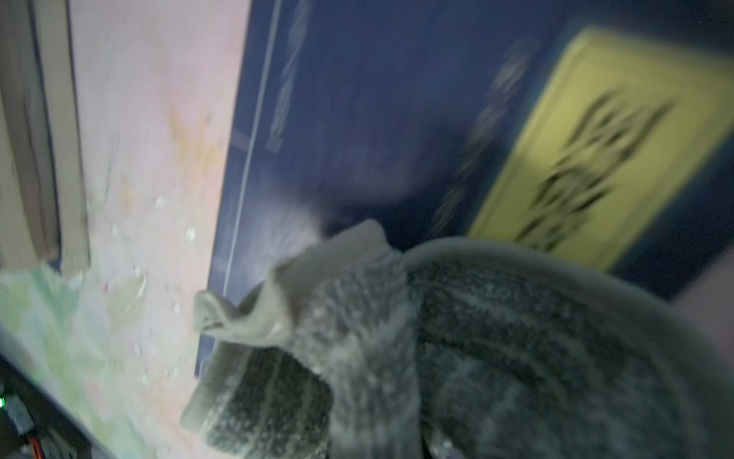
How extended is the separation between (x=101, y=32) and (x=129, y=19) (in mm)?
20

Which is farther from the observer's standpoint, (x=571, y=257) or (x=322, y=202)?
(x=322, y=202)

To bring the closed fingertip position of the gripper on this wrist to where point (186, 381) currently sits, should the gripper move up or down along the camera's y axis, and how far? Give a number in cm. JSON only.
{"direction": "down", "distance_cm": 3.4}

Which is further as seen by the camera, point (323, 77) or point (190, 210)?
point (190, 210)

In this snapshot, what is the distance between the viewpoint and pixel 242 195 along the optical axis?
10.9 centimetres

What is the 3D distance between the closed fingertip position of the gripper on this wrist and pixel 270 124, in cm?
9.8

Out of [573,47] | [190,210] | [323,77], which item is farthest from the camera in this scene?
[190,210]

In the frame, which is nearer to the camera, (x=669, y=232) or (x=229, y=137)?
(x=669, y=232)

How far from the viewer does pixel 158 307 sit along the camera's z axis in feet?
0.491

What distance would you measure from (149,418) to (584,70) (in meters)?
0.291

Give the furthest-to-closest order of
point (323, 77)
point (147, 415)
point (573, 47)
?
point (147, 415) > point (323, 77) > point (573, 47)

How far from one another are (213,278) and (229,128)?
0.068 meters

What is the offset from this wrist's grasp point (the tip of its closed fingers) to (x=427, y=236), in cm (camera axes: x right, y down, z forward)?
(1.5, -5.0, -0.9)

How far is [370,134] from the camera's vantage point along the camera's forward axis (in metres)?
0.084

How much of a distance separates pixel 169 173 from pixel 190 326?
0.078m

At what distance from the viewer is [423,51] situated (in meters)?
0.072

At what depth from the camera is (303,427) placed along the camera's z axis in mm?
64

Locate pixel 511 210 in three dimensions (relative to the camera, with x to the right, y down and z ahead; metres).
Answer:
(0.042, -0.006, 0.074)

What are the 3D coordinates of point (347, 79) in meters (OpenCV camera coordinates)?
(-0.006, -0.046, 0.082)

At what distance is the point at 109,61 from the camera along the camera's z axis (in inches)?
4.67

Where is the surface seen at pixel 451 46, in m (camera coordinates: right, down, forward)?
(0.023, -0.047, 0.069)

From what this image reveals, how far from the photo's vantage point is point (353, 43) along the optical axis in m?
0.079

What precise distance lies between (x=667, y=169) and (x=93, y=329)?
0.305 m

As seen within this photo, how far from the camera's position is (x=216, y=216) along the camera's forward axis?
0.385 ft

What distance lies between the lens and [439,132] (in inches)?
2.99

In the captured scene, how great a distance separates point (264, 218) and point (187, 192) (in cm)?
4.4

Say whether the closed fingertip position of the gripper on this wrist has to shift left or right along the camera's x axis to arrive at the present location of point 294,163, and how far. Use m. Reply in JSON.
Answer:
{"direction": "left", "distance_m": 0.032}
